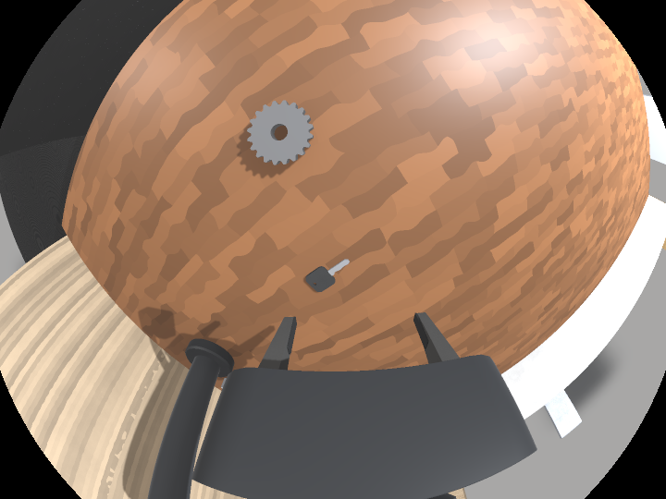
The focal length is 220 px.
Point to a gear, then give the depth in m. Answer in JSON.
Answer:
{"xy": [267, 131], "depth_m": 0.165}

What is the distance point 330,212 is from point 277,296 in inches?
4.80

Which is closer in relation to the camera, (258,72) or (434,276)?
(258,72)

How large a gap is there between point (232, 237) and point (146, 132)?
0.168 meters

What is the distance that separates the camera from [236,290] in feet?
0.833

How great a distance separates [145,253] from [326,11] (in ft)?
1.177

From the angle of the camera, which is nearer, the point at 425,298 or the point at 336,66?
the point at 336,66

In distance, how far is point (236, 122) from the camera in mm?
171

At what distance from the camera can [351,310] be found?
27.3 cm

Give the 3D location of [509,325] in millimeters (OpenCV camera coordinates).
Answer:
(350, 152, 322)

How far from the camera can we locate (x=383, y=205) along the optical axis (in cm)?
21.4

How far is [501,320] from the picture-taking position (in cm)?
31.0

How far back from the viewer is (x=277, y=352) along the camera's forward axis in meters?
0.094

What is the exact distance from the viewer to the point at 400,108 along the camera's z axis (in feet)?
0.560

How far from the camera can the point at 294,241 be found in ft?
0.747

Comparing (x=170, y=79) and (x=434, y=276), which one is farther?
(x=434, y=276)

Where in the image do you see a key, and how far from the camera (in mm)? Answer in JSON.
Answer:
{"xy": [324, 276], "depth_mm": 245}

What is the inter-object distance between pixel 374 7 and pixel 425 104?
11.9 cm

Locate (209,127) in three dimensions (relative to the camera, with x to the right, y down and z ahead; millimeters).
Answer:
(-121, -119, 170)
